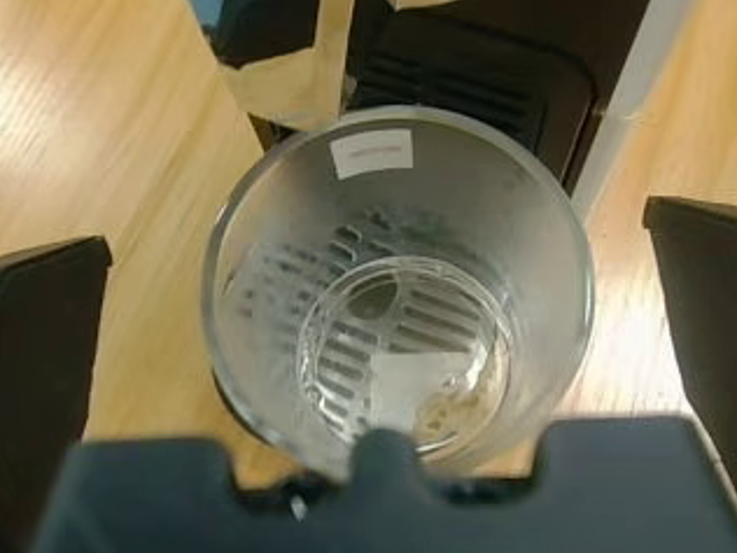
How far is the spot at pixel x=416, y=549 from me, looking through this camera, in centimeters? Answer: 4.8 centimeters
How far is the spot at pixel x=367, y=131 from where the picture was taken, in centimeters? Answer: 13.9 centimeters
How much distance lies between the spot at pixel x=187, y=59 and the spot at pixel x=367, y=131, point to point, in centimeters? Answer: 17.2 centimeters
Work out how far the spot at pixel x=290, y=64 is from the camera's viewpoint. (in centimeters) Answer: 9.4 centimeters
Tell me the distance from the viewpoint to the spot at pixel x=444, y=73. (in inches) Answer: 5.3 inches
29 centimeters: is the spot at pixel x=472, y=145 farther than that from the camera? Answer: No
